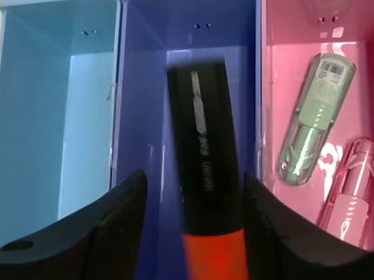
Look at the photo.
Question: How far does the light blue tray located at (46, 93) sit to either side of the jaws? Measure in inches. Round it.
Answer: It comes to 4 inches to the left.

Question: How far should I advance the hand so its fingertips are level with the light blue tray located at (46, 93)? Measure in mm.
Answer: Estimated 100 millimeters.

